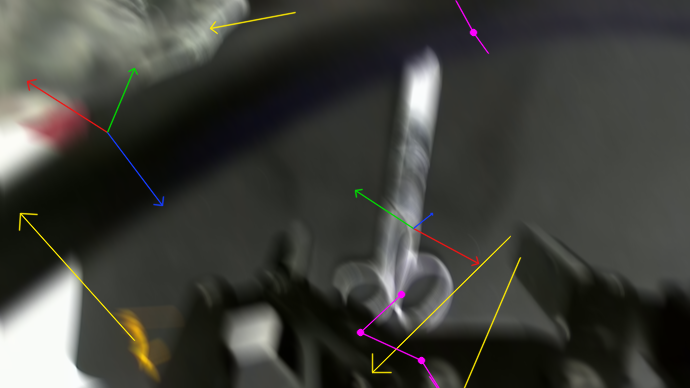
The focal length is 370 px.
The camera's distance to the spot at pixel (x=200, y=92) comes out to 5.9 in.
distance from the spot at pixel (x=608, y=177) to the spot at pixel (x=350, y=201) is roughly 4.5 in
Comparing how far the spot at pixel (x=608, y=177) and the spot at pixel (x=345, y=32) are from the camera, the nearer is the spot at pixel (x=345, y=32).
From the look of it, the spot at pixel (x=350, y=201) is 6.6 in from the camera.
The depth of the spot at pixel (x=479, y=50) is 5.6 in.
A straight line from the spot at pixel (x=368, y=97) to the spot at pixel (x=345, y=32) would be 1.0 in long.
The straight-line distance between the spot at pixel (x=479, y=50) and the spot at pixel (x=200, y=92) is 4.4 in.
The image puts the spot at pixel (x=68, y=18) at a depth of 5.5 in.
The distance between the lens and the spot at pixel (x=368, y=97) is 5.9 in.
